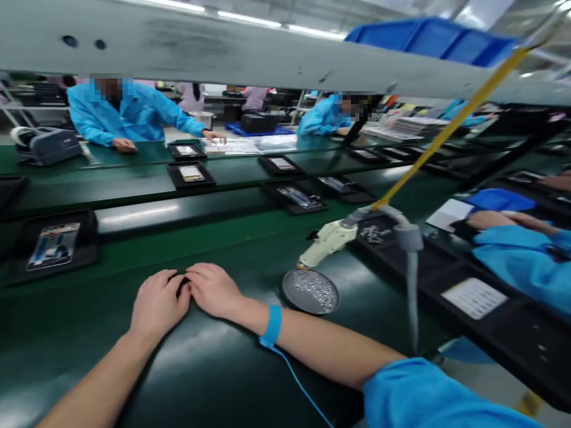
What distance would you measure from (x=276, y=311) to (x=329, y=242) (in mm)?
177

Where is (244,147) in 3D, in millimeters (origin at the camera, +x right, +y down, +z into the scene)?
(-236, -519, 1100)

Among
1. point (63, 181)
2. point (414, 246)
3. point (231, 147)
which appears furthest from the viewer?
point (231, 147)

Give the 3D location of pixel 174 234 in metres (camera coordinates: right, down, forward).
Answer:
(-0.279, 0.070, 0.433)

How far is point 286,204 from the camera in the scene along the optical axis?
27.23 inches

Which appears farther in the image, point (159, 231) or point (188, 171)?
point (188, 171)

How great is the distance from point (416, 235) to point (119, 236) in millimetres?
554

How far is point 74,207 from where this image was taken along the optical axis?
41.8 cm

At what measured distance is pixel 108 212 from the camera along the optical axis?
1.473ft

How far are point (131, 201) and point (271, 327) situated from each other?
0.596 m

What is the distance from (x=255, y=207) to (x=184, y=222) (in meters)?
0.241

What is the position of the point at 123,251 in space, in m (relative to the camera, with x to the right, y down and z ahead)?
(-0.361, 0.116, 0.350)

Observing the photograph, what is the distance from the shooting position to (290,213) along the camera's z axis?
2.163 ft

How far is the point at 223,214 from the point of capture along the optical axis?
1.846ft

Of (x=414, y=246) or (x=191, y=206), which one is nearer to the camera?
(x=414, y=246)

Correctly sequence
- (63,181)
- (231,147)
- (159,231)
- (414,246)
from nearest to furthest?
(414,246) → (159,231) → (63,181) → (231,147)

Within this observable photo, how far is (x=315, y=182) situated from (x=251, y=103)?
4140 mm

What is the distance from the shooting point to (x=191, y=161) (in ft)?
2.618

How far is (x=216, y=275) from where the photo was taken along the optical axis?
33.8 cm

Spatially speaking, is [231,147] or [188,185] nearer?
[188,185]

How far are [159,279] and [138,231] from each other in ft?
0.674

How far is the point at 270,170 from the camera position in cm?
90.9

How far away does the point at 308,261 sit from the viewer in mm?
385
